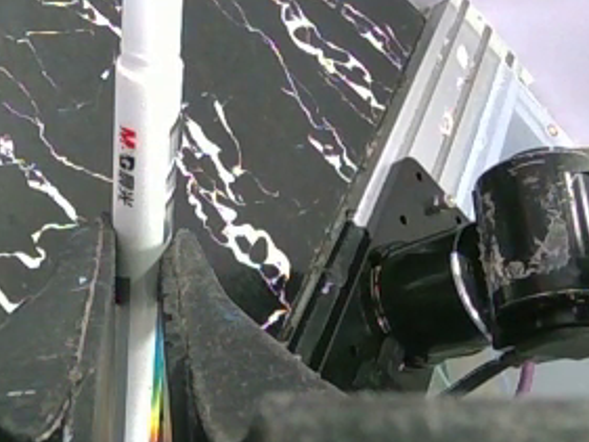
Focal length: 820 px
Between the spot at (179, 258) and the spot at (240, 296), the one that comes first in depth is the spot at (179, 258).
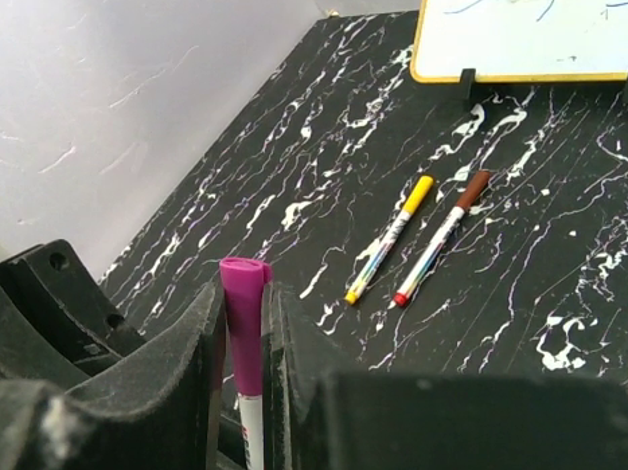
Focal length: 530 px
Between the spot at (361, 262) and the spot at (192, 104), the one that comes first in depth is the spot at (361, 262).
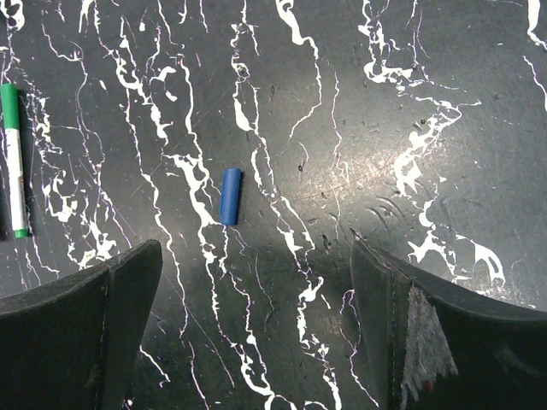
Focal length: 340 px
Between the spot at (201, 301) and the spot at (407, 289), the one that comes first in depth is the spot at (407, 289).
